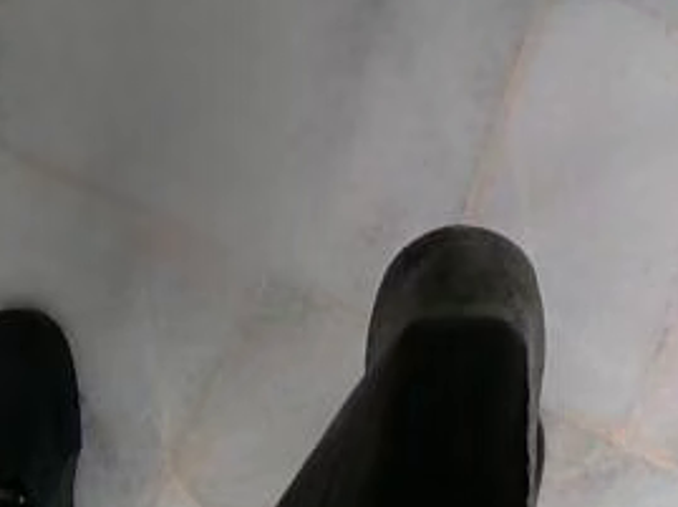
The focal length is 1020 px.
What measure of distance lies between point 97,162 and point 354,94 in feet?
0.573

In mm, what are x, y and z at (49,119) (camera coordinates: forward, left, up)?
(704, 187, 88)

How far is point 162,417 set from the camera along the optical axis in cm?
68.8

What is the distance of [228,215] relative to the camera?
26.77 inches

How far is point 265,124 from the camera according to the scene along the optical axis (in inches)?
26.61

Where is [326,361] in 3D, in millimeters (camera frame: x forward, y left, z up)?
(666, 7, -70)

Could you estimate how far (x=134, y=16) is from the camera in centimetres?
69.4

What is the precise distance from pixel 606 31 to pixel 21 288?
0.417 meters

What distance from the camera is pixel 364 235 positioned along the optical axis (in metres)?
0.662

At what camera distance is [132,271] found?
69.2 cm

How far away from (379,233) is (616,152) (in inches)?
6.33

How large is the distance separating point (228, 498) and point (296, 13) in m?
0.317

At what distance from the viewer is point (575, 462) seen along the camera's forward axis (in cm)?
63.3

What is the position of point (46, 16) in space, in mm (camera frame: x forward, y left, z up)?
(706, 190, 157)

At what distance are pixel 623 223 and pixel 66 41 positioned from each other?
38.4cm

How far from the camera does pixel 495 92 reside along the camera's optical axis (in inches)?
25.48

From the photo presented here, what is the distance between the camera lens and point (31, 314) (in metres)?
0.700

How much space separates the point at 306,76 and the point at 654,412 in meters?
0.311

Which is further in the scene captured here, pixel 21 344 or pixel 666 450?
pixel 21 344
